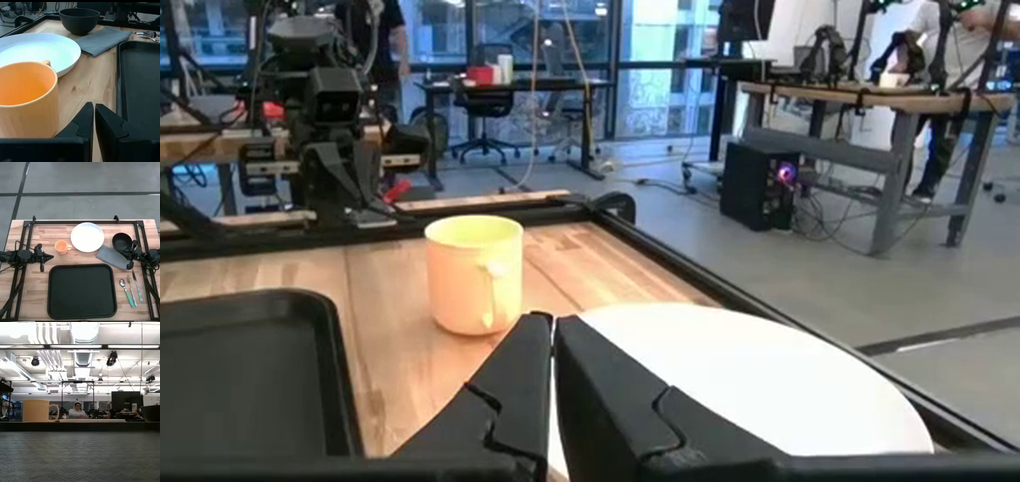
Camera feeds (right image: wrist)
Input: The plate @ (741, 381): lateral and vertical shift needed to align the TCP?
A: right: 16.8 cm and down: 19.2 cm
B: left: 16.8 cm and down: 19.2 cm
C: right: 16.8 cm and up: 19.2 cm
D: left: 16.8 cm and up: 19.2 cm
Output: A
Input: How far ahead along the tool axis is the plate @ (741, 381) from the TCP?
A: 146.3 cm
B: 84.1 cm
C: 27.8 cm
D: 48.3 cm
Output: C
